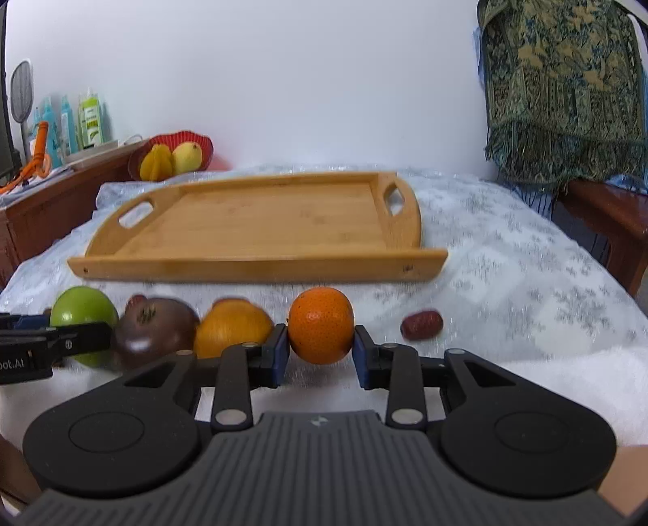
Could you tell me whether the small orange seen at (320, 317) would fit into a gap 1.5 cm wide? True or false? -> false
Kindly provide the distance between the tray seen at (304, 227) and the patterned shawl seen at (536, 62). No need to be exact. -> 66 cm
Could you estimate how far the glittery white cloth seen at (516, 293) is from the camera? No need to be exact. -> 21 cm
What is the Euclidean distance between the apple seen at (79, 304) and the small orange seen at (320, 317)? No need to be exact. -> 17 cm
